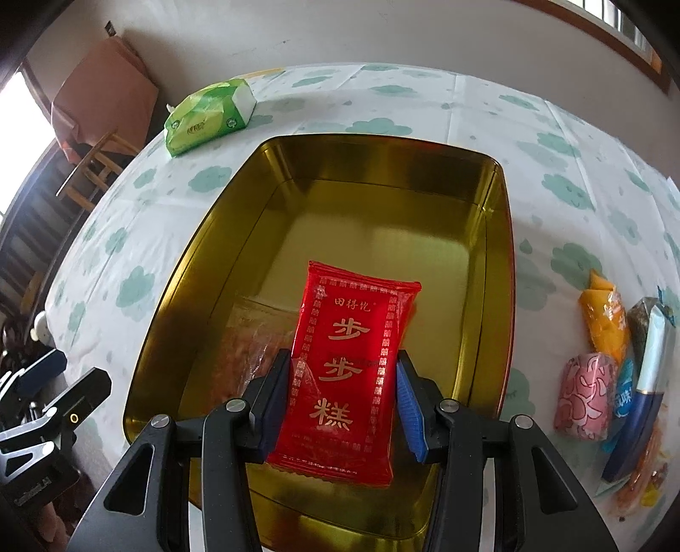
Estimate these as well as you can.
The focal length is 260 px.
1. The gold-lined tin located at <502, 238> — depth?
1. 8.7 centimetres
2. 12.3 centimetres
2
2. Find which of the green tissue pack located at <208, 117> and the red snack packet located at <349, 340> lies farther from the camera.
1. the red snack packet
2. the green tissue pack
2
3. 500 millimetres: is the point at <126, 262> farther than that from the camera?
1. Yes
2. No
2
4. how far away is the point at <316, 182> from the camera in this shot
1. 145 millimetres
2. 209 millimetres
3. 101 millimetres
2
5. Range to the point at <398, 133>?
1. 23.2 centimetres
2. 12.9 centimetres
1
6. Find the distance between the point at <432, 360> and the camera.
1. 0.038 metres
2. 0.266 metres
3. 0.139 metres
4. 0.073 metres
3
